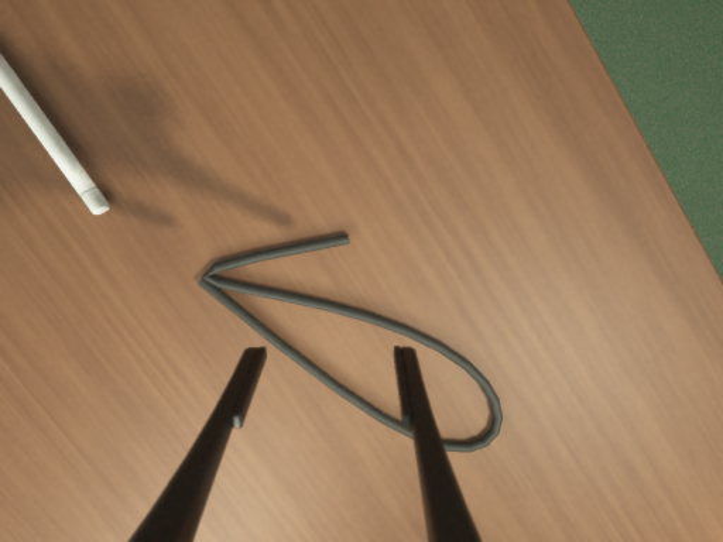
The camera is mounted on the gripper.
1. What's the depth to the pen at (51, 139)? A rough figure will do. Reply in plain English.
That's 0.21m.
2. What's the depth to the point at (698, 287)? A rough figure will do. Reply in plain English.
That's 0.23m.
3. What's the depth to the point at (530, 486)? A rough figure will do. Reply in plain English.
That's 0.25m.
4. What's the depth to the point at (473, 195)? A rough figure will do. Reply in plain English.
That's 0.22m.
5. What's the depth to the point at (50, 126)? A rough figure will do. Reply in plain English.
That's 0.21m.
6. What's the depth to the point at (47, 473)? A rough figure will do. Reply in plain English.
That's 0.25m.
7. depth from camera for the point at (127, 122)
A rough figure will do. Reply in plain English.
Close to 0.22m.
